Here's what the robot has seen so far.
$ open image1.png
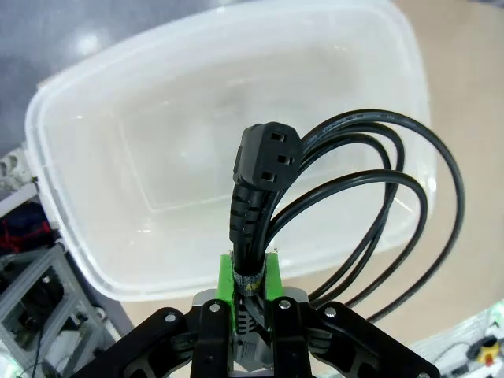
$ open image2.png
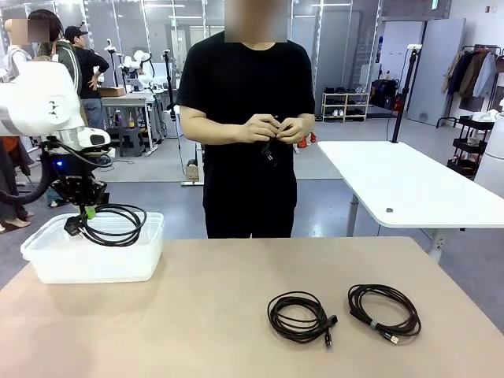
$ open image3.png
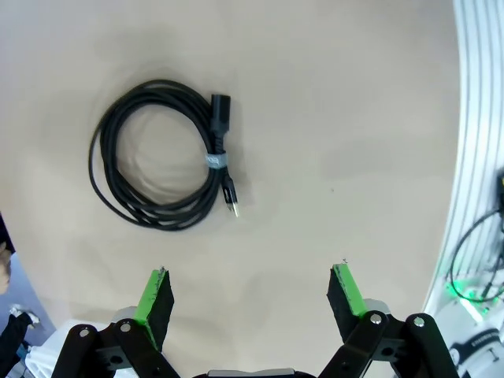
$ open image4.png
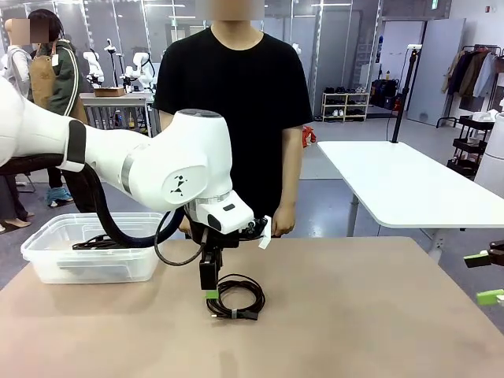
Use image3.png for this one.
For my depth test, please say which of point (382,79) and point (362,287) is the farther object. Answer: point (362,287)
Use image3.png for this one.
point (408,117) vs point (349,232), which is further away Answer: point (349,232)
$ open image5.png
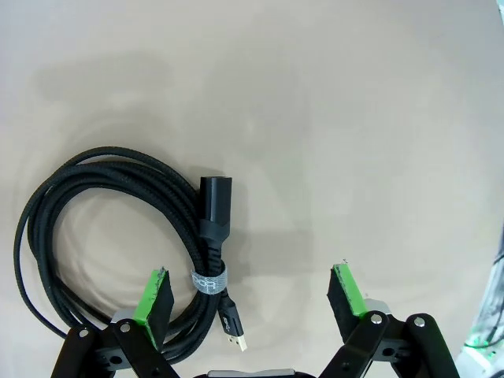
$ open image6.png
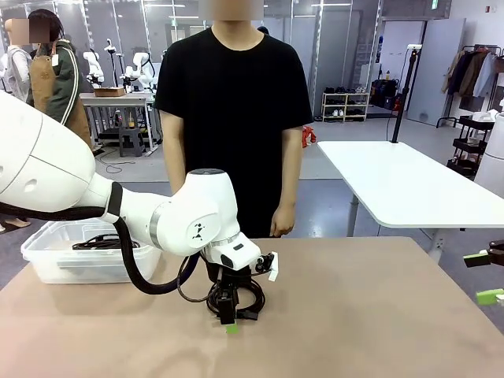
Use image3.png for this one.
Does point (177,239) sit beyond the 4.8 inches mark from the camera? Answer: yes
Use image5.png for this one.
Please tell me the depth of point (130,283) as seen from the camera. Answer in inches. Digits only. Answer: 6.4
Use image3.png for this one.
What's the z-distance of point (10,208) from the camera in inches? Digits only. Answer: 11.9
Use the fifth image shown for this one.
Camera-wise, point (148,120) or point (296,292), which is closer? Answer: point (148,120)
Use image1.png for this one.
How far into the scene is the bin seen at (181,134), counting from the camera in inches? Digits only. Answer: 11.7
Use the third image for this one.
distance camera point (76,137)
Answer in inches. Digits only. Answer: 10.3
